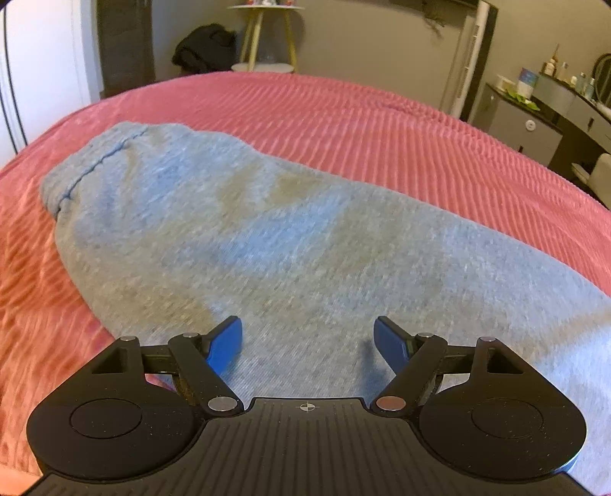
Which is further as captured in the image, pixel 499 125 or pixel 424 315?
pixel 499 125

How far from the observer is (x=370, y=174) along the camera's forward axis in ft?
0.920

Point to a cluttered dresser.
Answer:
[554, 115]

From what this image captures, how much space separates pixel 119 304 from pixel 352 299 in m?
0.144

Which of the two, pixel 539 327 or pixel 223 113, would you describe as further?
pixel 223 113

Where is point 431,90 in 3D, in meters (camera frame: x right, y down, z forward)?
(0.731, -0.967, 1.404)

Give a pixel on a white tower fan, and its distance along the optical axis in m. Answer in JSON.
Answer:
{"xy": [470, 61], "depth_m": 1.032}

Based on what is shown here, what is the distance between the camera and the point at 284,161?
0.244 metres

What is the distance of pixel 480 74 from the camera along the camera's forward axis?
1.072m

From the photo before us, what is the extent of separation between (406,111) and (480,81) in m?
1.200

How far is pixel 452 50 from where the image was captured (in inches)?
47.02

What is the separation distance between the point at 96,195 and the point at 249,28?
1.547 metres

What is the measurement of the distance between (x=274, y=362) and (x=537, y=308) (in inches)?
7.71

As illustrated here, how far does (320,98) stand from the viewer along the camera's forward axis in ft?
1.346

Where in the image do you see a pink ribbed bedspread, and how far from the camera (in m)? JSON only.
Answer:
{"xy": [382, 126], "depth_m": 0.368}

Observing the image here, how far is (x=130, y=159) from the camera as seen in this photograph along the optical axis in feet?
0.726

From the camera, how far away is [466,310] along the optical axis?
16.6cm

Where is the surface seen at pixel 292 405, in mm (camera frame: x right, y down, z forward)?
(-4, 37, 62)

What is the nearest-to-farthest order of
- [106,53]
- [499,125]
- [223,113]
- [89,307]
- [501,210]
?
[89,307] → [501,210] → [223,113] → [499,125] → [106,53]

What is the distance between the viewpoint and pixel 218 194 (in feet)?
0.690
